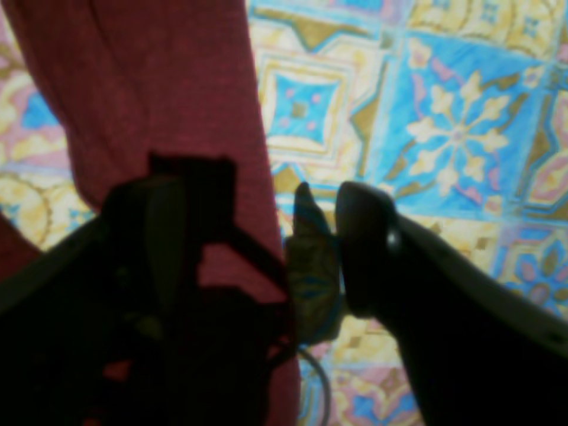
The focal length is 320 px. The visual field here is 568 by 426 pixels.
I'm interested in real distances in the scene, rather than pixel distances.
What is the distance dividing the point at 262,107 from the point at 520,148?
0.492ft

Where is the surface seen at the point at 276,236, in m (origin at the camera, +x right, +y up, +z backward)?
(-0.004, -0.011, -0.155)

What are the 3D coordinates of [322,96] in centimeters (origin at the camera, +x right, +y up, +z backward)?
(1.8, 5.5, -15.4)

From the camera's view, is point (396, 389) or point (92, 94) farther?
point (396, 389)

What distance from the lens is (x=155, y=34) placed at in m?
0.126

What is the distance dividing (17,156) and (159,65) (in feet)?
0.225

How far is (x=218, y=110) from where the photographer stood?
13.8 cm

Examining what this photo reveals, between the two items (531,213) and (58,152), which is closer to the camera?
(58,152)

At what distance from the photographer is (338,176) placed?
0.543ft

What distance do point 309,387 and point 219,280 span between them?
0.322 feet

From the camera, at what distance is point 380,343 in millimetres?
198

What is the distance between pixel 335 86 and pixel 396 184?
6.0 centimetres

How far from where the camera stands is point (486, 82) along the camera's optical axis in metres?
0.178

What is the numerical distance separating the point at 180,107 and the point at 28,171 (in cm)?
6.8

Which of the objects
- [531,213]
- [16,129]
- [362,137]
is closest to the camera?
[16,129]

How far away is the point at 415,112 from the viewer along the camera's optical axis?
170mm

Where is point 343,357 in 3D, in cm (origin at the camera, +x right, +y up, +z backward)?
(3.4, -8.4, -19.2)

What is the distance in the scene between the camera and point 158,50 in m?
0.127

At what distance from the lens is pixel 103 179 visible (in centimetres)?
13.0

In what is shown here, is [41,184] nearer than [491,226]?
Yes

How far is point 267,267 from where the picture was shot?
0.489 ft

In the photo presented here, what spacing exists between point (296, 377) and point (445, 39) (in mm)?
191

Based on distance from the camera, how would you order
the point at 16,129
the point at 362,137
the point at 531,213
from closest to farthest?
the point at 16,129 → the point at 362,137 → the point at 531,213
